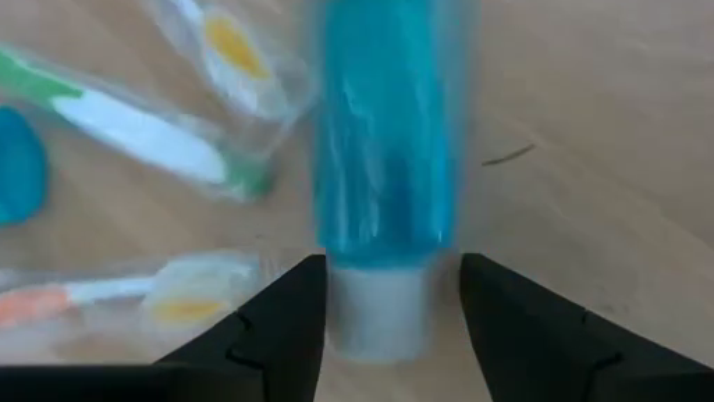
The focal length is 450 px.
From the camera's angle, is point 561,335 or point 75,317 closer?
point 561,335

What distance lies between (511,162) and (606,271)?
3.3cm

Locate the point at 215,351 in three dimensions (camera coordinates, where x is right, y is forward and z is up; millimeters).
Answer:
(-20, 62, -21)

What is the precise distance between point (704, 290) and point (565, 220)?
0.032m

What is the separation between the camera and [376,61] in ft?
0.329

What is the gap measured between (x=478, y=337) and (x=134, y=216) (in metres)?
0.103

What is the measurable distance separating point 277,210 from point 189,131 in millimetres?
34

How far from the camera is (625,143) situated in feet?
0.333

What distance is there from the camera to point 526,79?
0.107m

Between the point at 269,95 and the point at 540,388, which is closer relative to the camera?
the point at 540,388

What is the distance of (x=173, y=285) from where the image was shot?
12.4 cm

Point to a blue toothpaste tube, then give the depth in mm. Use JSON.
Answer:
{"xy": [383, 145], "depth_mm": 100}

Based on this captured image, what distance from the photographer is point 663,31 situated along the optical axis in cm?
9.9

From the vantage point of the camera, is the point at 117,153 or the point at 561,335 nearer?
the point at 561,335

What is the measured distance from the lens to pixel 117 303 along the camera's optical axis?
137mm

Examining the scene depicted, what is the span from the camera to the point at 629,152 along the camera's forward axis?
0.101 meters

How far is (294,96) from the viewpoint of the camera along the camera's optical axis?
0.121 meters

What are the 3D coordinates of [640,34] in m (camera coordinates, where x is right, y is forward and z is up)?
(0.064, 0.100, 0.038)
